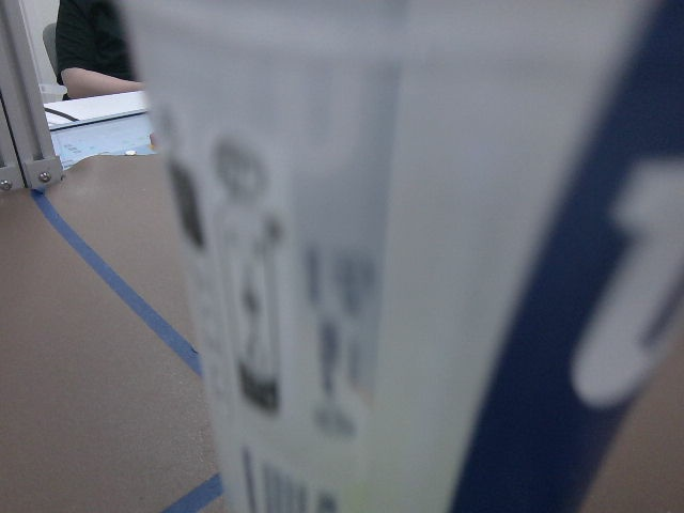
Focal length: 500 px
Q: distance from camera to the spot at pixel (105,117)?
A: It's roughly 0.898 meters from the lens.
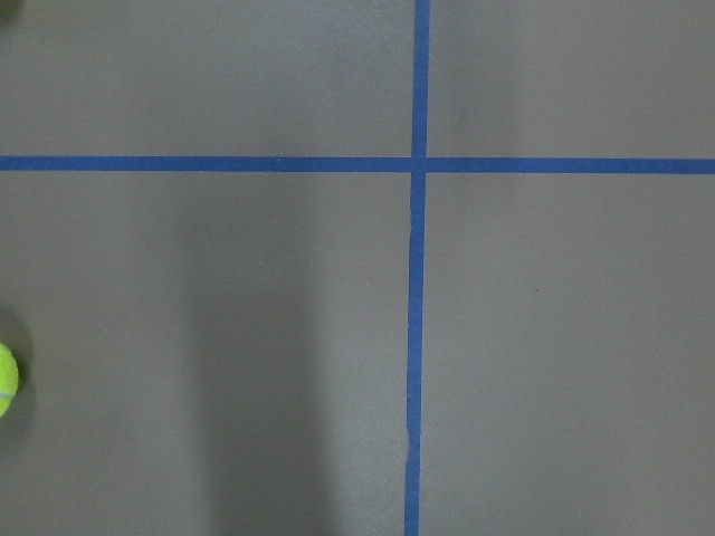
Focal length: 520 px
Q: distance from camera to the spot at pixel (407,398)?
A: It's roughly 0.358 meters from the lens.
